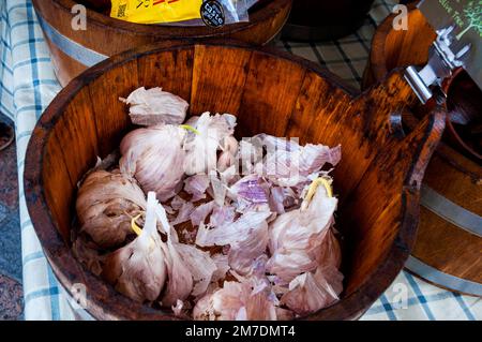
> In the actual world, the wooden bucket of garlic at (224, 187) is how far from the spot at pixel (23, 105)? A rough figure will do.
0.22 meters.
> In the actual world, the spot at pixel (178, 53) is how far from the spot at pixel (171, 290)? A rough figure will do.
0.18 meters.
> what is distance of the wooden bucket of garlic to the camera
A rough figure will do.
0.58 meters.
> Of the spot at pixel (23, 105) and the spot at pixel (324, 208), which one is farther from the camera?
The spot at pixel (23, 105).
